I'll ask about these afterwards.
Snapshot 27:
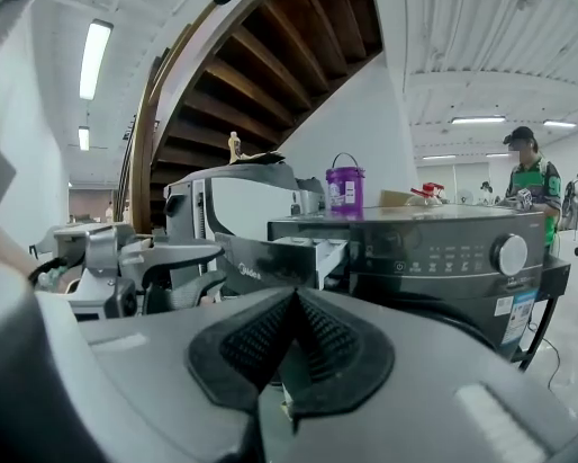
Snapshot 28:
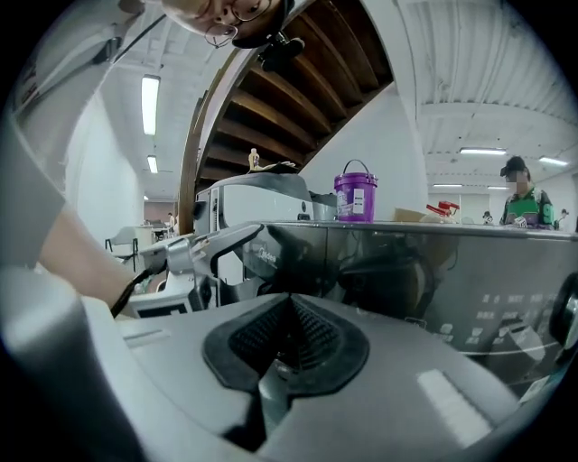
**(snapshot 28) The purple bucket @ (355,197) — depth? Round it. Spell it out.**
forty-four centimetres

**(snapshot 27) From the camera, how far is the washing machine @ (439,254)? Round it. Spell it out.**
twenty-one centimetres

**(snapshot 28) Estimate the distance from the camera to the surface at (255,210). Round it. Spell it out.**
fifty-two centimetres

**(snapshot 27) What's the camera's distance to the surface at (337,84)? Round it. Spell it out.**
one hundred thirty-five centimetres

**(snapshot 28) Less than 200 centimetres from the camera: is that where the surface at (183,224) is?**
yes

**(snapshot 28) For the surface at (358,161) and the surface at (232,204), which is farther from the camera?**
the surface at (358,161)

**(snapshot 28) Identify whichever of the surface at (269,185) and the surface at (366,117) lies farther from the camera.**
the surface at (366,117)

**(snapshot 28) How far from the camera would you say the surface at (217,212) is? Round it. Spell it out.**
fifty-seven centimetres

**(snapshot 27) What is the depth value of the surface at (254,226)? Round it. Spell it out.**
sixty-four centimetres

